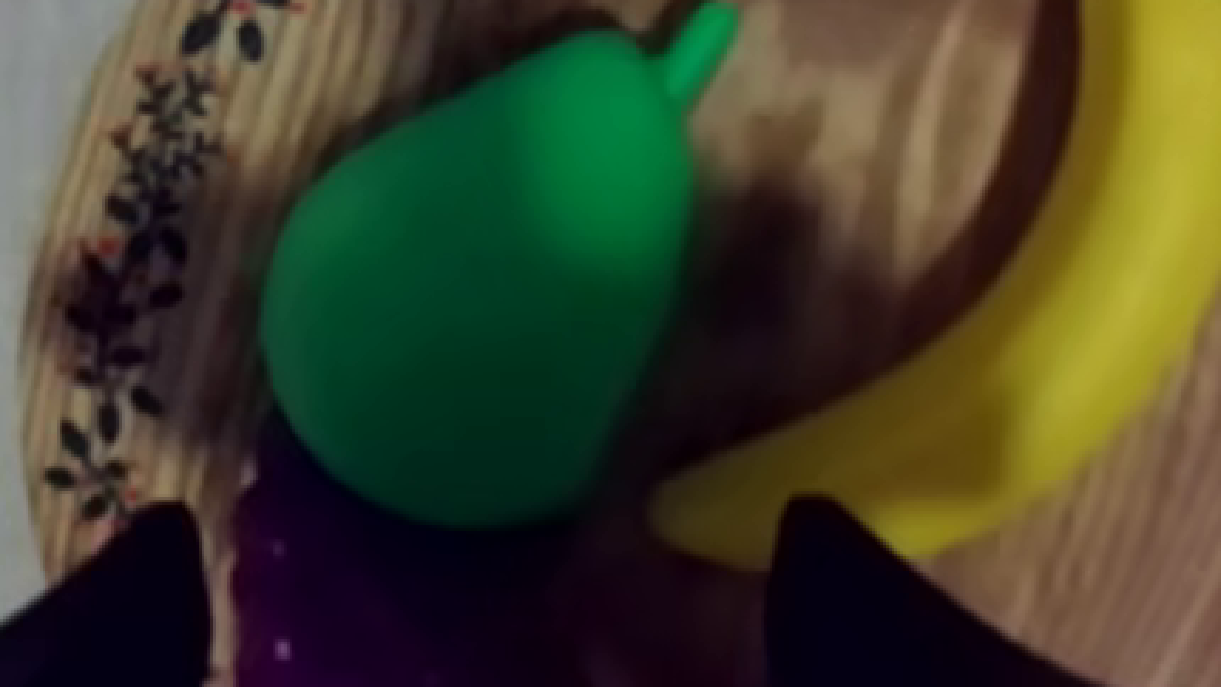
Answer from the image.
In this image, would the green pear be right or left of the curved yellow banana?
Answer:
left
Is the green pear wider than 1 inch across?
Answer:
Yes
